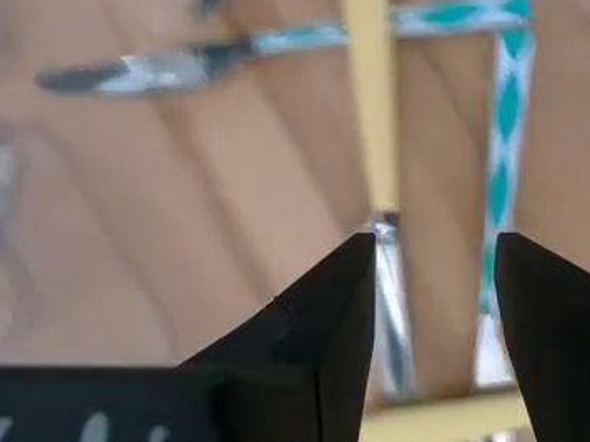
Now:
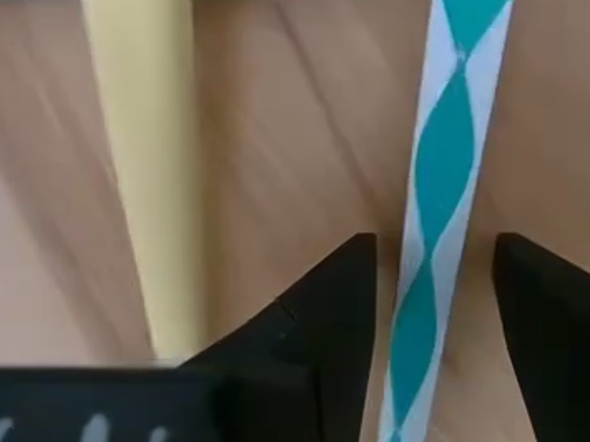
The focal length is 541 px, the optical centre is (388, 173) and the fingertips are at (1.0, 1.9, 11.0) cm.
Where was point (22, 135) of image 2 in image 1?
[304, 123]
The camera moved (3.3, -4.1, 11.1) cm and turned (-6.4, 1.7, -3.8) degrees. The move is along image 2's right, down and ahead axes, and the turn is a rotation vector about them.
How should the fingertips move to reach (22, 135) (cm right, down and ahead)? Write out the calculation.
Same point in image 1: (304, 123)
Lens distortion: small
With the camera's turn undone = (304, 123) rotated by (6.4, -1.7, 3.8) degrees = (291, 55)
Shift in x = 291 - 22 = 269 px
Pixels from centre = 291 - 388 = -97 px
Depth = (focal length * move right - pixels from centre * move ahead) / shift = (541 * 3.3 - (-97) * 11.1) / 269 = (1785.3 - (-1076.7)) / 269 = 2862 / 269 = 10.6 cm
Right of the camera = (x - centre x) * depth / focal length = (22 - 388) * 10.6 / 541 = -7.2 cm
Down from the camera = (y - centre y) * depth / focal length = (135 - 173) * 10.6 / 541 = -0.7 cm
Offset = (right, down, depth) - fingertips = (-7.2, -0.7, 10.6) - (1.0, 1.9, 11.0) = (-8.2, -2.6, -0.4) cm
Would the fingertips close on that exact spot? no
